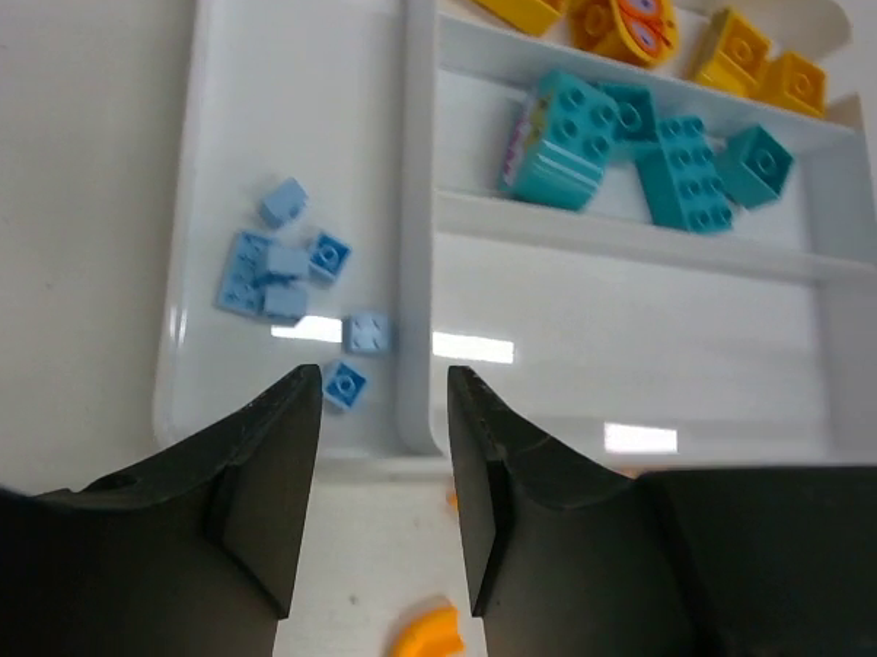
Prompt: Suppose a sheet of paper hides the photo's left half. Would most of the small blue brick @ (286, 201) be hidden?
Response: yes

Prompt: If the frame stays fixed, which way must the picture move to put the small blue brick @ (286, 201) in the centre, left or right?
Response: right

